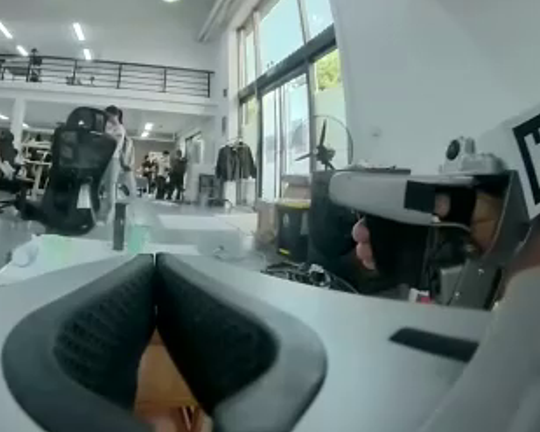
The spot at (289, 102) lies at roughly 181 in from the camera.
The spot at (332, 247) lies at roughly 91 in from the camera.
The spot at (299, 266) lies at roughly 102 in from the camera.
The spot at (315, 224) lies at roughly 95 in from the camera.
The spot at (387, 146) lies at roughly 109 in from the camera.
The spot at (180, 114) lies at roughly 247 in from the camera.
